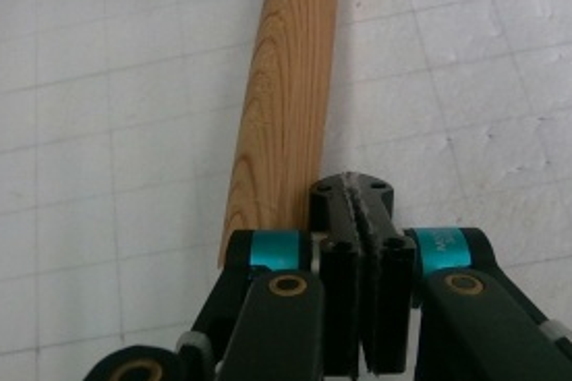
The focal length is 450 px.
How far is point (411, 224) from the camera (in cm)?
11.7
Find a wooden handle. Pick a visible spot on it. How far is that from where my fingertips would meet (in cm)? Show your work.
Where the fingertips would meet: at (336, 229), depth ~ 11.2 cm
Wooden handle: at (276, 158), depth ~ 9.7 cm
Ahead = object depth - fingertip depth = 9.7 - 11.2 = -1.5 cm
Right of the fingertips ~ -1.4 cm
Down from the fingertips ~ -1.6 cm
Total distance = sqrt(ahead**2 + right**2 + down**2) = sqrt((-1.5)**2 + (-1.4)**2 + (-1.6)**2) = 2.6 cm
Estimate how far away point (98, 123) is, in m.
0.135
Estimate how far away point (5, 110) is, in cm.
14.0
